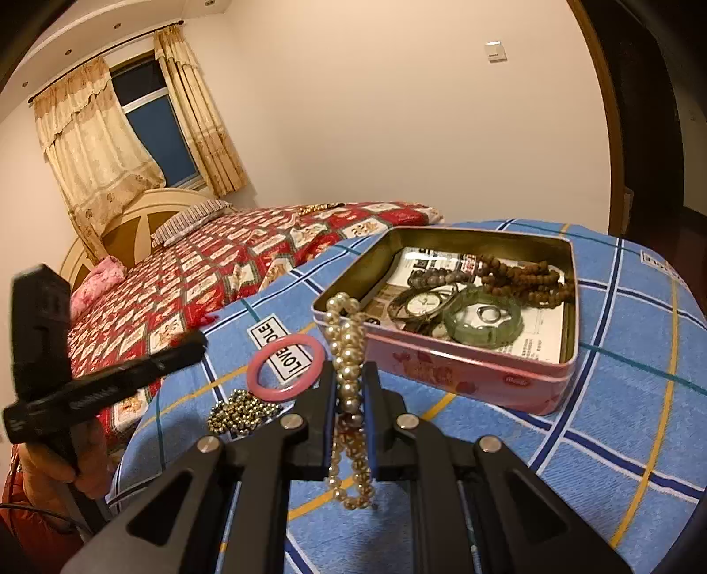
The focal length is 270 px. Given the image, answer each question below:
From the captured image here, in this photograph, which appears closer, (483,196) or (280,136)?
(483,196)

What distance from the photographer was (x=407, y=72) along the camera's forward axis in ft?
3.143

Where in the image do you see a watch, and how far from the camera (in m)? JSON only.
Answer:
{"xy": [422, 305], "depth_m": 0.230}

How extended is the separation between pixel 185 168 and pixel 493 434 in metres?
2.430

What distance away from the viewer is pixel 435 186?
4.321ft

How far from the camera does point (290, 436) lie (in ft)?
0.232

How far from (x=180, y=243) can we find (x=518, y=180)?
186.1 centimetres

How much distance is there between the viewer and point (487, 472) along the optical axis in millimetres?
52

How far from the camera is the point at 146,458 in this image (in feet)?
0.561

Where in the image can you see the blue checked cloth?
(619, 398)

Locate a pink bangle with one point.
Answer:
(286, 373)

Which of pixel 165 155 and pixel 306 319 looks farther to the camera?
pixel 165 155

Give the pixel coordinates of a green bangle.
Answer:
[484, 320]

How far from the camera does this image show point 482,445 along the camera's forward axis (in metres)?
0.061

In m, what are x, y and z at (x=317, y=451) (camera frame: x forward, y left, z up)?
(0.068, 0.008, -0.042)

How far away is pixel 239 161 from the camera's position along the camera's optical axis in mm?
1984

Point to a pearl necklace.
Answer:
(347,353)

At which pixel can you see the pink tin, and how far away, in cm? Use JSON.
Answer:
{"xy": [446, 375], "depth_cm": 15.8}

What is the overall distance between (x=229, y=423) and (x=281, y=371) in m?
0.068

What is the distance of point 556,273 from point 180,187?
232.4 centimetres

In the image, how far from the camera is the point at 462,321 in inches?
8.35

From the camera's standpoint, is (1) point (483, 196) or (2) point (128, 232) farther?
(2) point (128, 232)

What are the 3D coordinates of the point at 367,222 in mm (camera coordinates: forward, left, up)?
(504, -42, 152)
